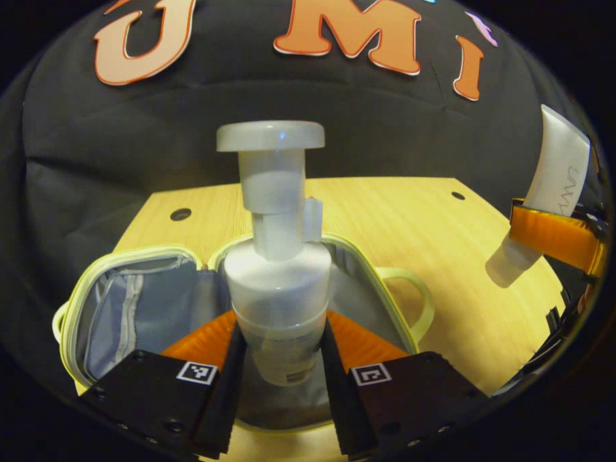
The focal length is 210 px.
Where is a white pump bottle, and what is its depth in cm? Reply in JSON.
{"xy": [277, 264], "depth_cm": 9.0}
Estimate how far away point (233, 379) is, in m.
0.067
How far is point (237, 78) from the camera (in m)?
0.354
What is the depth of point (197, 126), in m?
0.426
